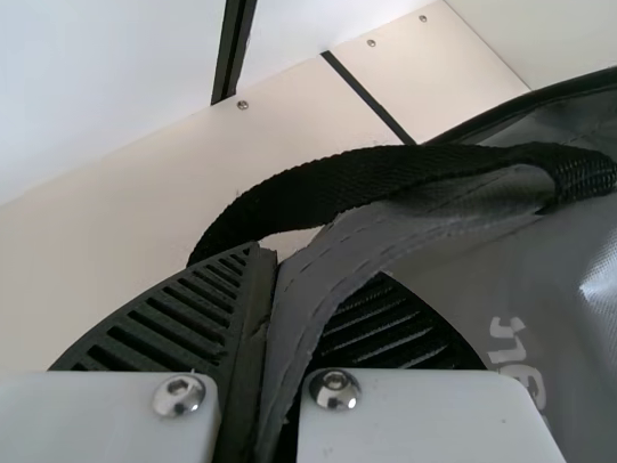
the point at (x=0, y=259) depth (from camera) ... 0.410 meters
the point at (x=513, y=34) behind the point at (x=65, y=94) (depth) ... 0.367 meters
the point at (x=208, y=91) z distance from camera ... 0.517 meters
